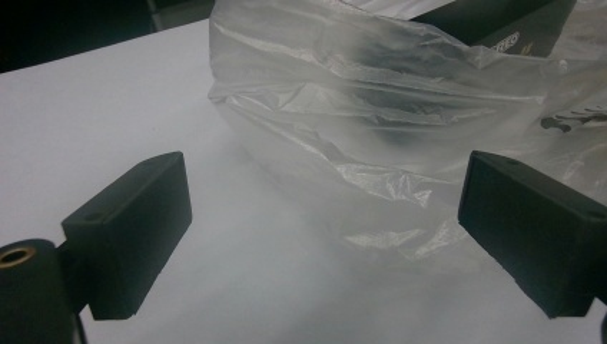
How far does point (531, 55) lie from the point of view of this shot? Report lengths in mm. Tell me briefly. Answer: Roughly 235 mm from the viewpoint.
Tell me the distance between the camera and point (420, 258). Report lengths in mm. Tell me briefly. Answer: Looks like 110 mm.
Estimate the extra distance from the camera to point (85, 187) compared with point (425, 36). Report lengths in mm. Tell me briefly. Answer: It's 79 mm farther away.
